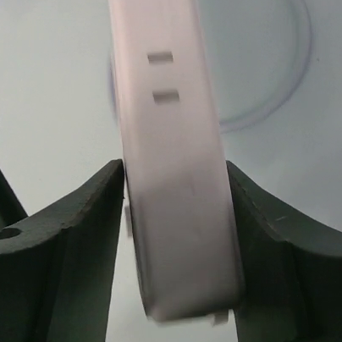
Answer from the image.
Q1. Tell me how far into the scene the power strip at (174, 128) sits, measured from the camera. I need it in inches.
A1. Roughly 4 inches

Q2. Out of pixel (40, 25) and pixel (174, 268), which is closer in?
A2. Pixel (174, 268)

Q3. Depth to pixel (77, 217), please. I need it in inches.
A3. Roughly 3 inches

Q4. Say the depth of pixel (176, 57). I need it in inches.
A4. Roughly 5 inches

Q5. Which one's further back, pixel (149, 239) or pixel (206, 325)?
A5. Pixel (206, 325)

